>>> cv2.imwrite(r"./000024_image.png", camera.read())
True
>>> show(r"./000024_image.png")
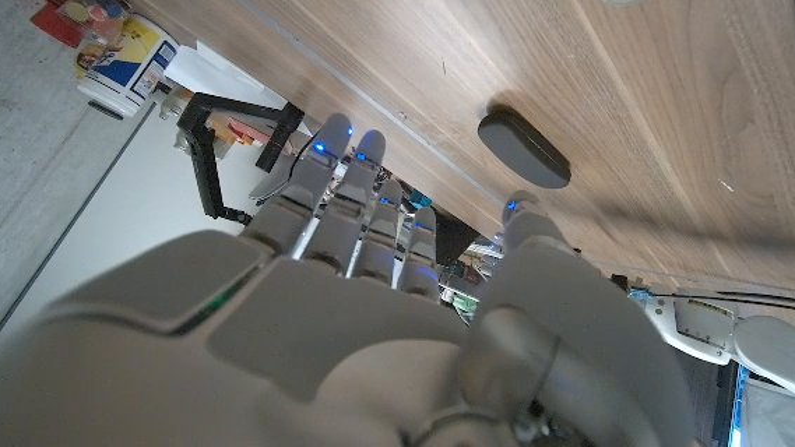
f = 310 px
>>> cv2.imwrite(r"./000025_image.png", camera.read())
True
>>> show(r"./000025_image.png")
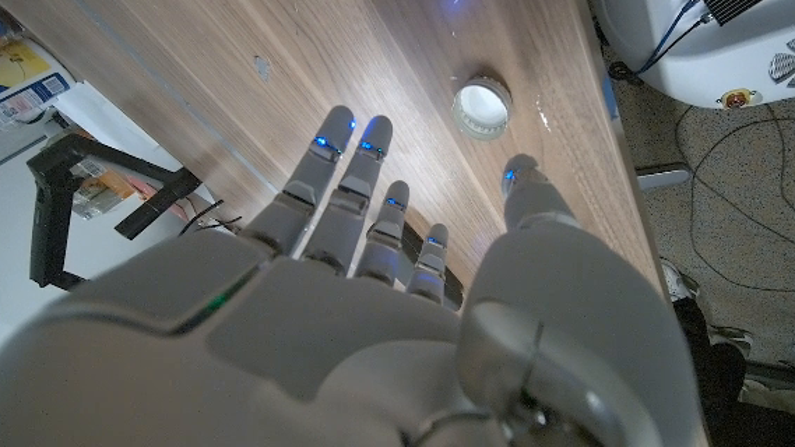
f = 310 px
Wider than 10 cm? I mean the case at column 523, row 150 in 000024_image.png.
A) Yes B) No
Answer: B
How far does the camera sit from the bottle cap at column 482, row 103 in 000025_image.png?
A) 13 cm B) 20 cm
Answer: B
